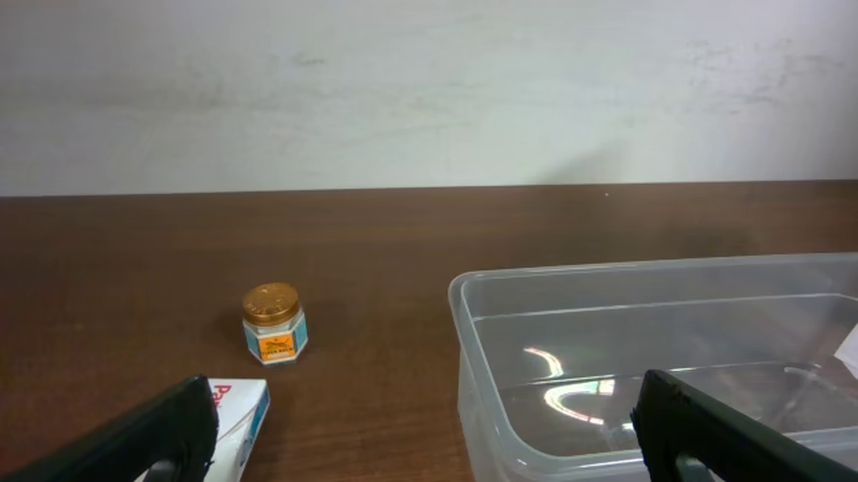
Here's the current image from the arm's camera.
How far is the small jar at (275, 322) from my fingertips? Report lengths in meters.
0.237

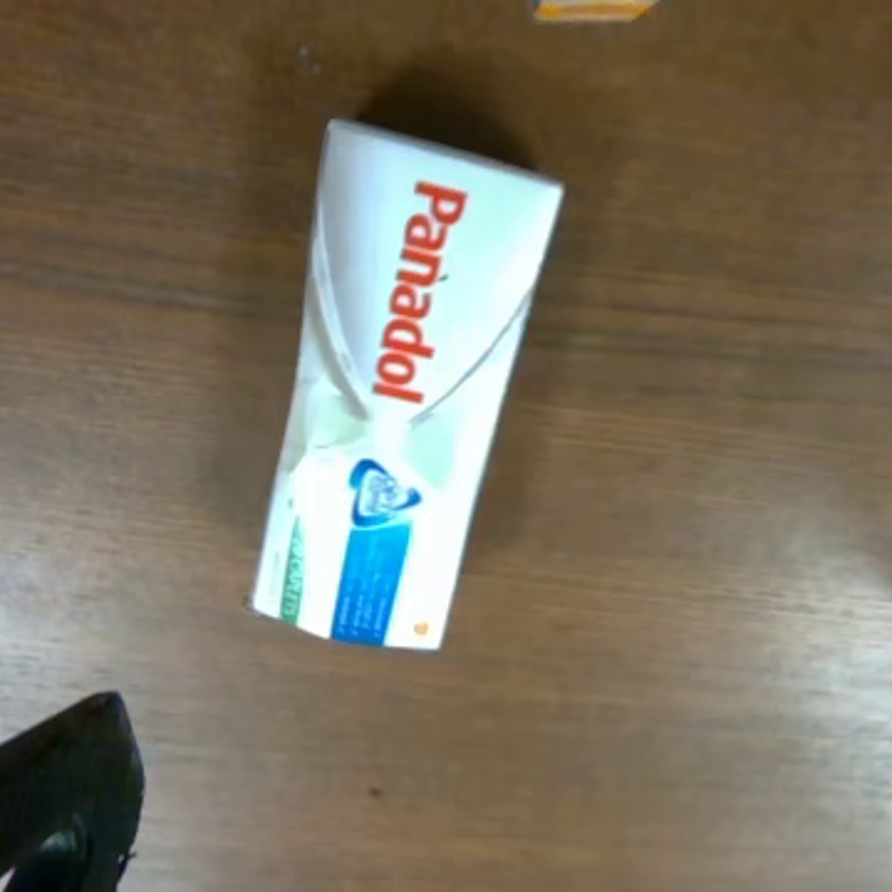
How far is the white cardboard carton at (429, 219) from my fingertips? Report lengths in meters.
0.113

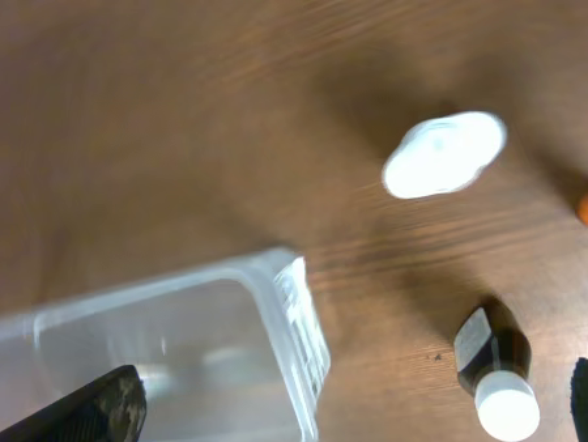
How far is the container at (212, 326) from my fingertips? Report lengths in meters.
0.302

